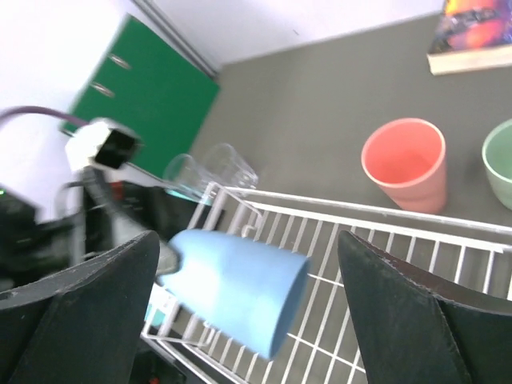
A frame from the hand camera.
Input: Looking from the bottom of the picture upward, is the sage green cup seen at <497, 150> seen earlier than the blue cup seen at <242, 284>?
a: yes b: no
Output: b
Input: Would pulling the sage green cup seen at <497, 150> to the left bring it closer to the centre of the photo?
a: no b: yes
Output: b
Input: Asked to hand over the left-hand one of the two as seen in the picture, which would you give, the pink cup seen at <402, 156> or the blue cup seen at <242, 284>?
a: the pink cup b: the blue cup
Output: b
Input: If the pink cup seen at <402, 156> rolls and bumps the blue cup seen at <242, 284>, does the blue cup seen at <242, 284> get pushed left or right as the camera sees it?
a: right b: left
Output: b
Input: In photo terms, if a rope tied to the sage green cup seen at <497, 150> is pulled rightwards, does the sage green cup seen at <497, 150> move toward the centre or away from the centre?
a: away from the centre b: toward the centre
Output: a
